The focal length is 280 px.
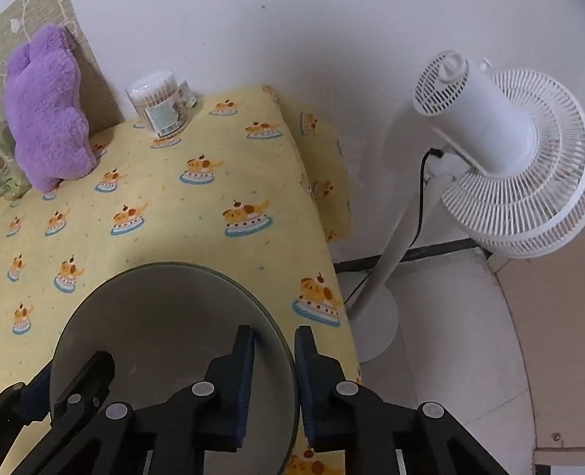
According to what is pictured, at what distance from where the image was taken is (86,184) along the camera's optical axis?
26.5 centimetres

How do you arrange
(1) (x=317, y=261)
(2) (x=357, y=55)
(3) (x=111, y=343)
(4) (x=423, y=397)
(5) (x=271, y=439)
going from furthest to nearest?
(4) (x=423, y=397) > (2) (x=357, y=55) > (1) (x=317, y=261) > (3) (x=111, y=343) > (5) (x=271, y=439)

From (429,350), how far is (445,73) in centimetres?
83.9

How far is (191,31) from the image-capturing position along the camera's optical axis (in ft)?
0.874

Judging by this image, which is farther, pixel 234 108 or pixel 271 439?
pixel 234 108

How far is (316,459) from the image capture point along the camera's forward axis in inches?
4.95

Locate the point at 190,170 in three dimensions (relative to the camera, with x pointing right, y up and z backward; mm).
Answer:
(-97, 66, -254)

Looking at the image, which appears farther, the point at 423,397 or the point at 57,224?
the point at 423,397

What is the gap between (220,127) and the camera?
11.38 inches

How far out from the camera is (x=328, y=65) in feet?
1.133

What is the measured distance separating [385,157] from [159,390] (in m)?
0.520

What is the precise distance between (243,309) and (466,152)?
0.322 m

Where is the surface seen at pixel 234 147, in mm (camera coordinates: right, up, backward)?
(-57, 91, -267)

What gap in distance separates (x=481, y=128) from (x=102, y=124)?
49.6 centimetres

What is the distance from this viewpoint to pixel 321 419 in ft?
0.220

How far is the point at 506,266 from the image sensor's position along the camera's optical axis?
85.0 centimetres

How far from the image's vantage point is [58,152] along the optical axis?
231 mm
